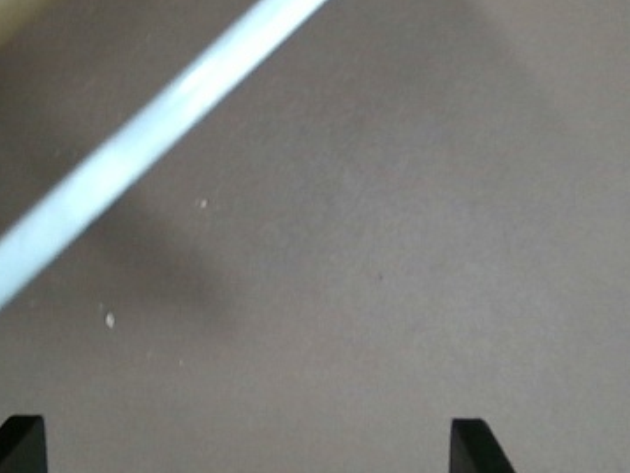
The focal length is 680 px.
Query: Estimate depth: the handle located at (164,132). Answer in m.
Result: Depth: 0.152 meters.
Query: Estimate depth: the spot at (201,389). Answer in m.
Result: Approximately 0.262 meters.
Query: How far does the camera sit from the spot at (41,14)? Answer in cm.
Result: 22.8 centimeters.
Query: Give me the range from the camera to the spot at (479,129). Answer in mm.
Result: 275 millimeters from the camera.
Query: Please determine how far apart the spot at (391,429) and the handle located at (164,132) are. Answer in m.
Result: 0.179 meters
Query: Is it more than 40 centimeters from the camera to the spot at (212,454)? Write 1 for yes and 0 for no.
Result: 0
